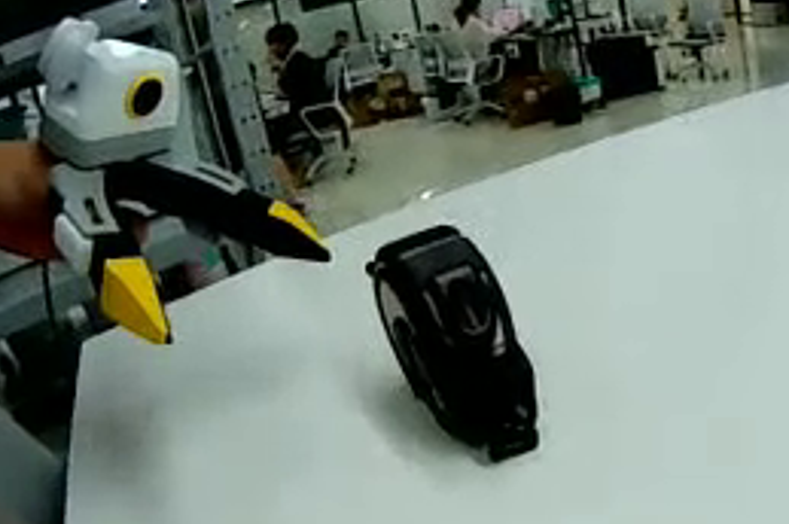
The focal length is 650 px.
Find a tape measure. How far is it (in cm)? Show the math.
Location: (440, 300)
Opposite edges: (415, 237), (500, 459)
Size in pixels = sqrt((500 - 415)**2 + (459 - 237)**2) = 238 px
Real size ~ 10.6 cm
Depth = focal length * real size / size in pixels = 650 * 10.6 / 238 = 28.9 cm
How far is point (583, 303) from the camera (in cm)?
39.3
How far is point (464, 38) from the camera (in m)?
4.993
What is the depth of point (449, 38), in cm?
510.4
